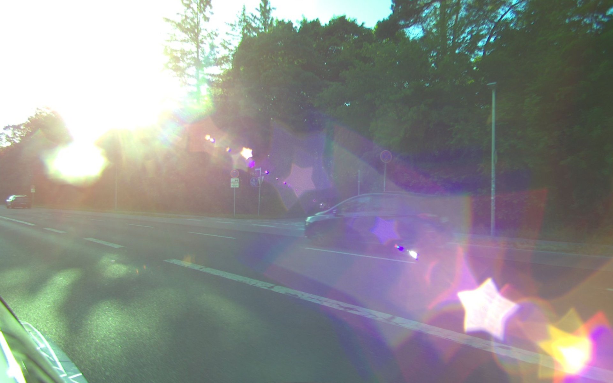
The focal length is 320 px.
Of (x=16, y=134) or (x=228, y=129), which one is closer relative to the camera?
(x=228, y=129)

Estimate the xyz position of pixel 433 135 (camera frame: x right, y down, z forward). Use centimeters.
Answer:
(771, -314, 1869)

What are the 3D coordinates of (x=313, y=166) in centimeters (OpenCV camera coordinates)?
(114, -234, 3249)

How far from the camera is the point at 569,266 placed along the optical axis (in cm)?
634

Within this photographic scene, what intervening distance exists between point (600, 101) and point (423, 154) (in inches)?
288

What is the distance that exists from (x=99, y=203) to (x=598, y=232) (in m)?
49.2

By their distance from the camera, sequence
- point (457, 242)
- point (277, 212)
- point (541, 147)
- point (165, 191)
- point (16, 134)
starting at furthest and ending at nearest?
point (16, 134) → point (165, 191) → point (277, 212) → point (541, 147) → point (457, 242)

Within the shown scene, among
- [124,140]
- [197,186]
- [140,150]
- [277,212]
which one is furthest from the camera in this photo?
[124,140]

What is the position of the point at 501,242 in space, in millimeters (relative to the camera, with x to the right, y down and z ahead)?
(3819, 967, 6090)

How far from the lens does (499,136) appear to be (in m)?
13.5

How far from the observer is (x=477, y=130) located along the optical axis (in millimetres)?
13635

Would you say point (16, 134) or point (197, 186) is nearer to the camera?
point (197, 186)

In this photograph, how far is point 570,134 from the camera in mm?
12084

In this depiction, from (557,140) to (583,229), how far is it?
129 inches

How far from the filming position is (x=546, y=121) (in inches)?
546

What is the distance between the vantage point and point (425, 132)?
19601 mm

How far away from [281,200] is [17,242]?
1633cm

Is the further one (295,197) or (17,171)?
(17,171)

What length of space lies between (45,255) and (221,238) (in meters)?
4.73

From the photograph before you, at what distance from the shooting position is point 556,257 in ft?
23.6

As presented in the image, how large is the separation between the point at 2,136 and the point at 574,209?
317ft

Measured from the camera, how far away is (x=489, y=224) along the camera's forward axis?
237 inches

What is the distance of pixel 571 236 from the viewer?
11002 mm
